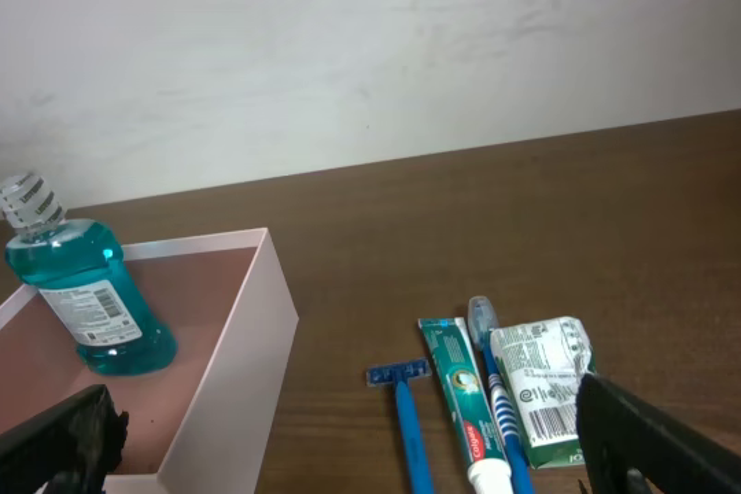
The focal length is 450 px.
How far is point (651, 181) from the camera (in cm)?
43.9
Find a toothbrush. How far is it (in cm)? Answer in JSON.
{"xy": [483, 316], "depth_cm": 30.7}
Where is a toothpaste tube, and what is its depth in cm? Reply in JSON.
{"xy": [446, 336], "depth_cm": 31.0}
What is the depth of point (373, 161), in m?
0.623
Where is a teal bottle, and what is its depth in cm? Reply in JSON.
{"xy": [65, 255], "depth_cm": 29.2}
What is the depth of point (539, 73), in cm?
53.1
